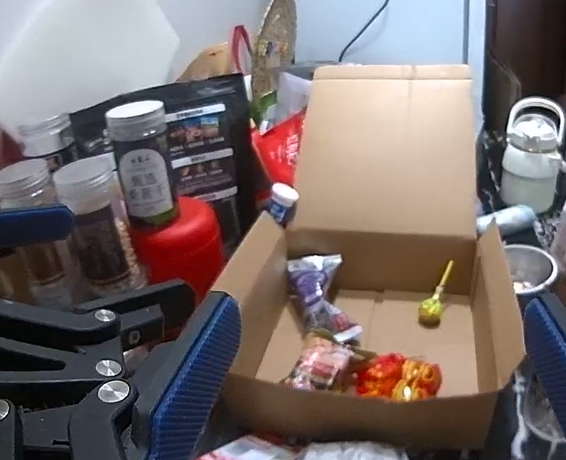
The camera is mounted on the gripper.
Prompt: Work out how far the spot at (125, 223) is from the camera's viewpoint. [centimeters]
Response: About 42.0 cm.

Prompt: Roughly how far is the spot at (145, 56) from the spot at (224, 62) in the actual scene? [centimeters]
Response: Just about 19.9 cm.

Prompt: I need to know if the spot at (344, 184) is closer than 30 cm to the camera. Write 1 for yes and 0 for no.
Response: 0

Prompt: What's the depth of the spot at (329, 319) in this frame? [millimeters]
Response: Roughly 492 mm.

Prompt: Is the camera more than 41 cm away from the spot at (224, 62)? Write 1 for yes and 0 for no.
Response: 1

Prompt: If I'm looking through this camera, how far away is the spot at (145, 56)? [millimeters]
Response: It's about 646 mm away.

